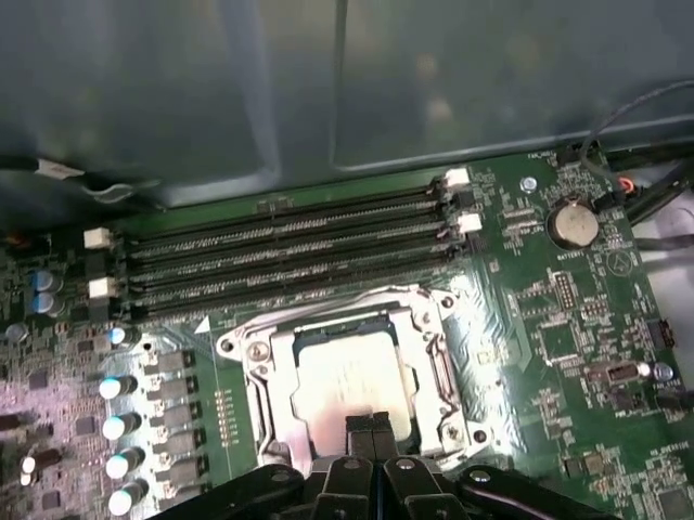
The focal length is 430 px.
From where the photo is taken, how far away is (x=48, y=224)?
0.179 m

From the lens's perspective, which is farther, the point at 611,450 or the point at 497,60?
the point at 611,450

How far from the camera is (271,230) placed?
0.186m

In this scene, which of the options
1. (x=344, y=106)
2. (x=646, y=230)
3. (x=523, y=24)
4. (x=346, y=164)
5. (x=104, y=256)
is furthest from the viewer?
(x=646, y=230)

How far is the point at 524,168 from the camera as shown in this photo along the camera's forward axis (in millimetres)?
203

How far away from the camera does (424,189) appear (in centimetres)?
19.2

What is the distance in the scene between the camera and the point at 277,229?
187 millimetres

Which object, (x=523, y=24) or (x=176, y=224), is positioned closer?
(x=523, y=24)

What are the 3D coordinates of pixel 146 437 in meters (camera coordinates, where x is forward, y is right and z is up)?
(0.167, -0.077, -0.068)

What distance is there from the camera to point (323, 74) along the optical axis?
12.2 cm

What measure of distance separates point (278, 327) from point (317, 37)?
0.111 metres

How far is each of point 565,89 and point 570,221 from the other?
0.198ft

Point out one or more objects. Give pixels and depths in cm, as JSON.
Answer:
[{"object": "cpu cover", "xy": [429, 373], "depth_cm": 17.3}]

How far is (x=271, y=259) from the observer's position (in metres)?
0.182

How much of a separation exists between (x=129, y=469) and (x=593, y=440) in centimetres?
18.6

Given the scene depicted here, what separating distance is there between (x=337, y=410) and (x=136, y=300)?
0.302 feet

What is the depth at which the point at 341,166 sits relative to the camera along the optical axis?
7.27 inches

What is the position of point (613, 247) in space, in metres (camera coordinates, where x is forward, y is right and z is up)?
(0.198, 0.124, 0.008)
